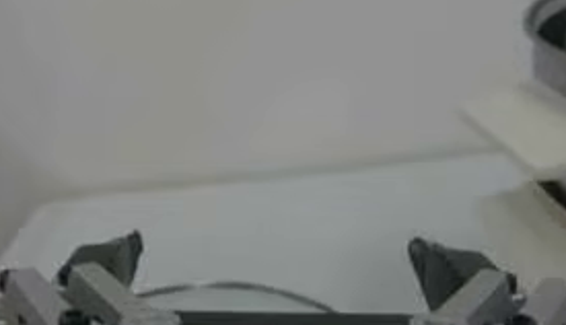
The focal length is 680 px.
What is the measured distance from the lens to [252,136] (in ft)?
2.33

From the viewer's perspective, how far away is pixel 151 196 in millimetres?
705

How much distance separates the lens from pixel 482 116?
0.32 meters

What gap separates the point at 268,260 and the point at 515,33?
0.33 meters

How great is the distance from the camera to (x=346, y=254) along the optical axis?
0.57 metres

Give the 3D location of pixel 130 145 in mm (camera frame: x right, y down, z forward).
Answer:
(-163, -19, 721)

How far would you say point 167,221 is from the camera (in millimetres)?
658

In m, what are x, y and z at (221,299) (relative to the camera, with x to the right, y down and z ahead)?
(-0.048, 0.104, 0.535)

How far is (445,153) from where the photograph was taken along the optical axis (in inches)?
27.92

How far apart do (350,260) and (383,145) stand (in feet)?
0.59

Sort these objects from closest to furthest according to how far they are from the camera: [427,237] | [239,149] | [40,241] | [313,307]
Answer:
[313,307] → [427,237] → [40,241] → [239,149]

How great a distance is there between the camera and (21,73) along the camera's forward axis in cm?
69.7

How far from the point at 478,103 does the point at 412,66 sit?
354mm

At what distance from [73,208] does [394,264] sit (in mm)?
345

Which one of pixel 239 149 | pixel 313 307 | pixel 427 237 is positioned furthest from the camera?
pixel 239 149

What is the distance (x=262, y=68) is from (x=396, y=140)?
156 mm

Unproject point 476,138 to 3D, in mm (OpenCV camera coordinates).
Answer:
(196, -25, 702)

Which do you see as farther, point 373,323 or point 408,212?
point 408,212

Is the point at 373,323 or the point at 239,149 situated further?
the point at 239,149

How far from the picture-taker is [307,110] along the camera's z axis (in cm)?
69.7

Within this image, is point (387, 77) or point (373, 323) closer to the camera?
point (373, 323)

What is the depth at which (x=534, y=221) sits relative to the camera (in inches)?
13.24

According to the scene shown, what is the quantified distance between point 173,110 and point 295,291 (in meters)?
0.26
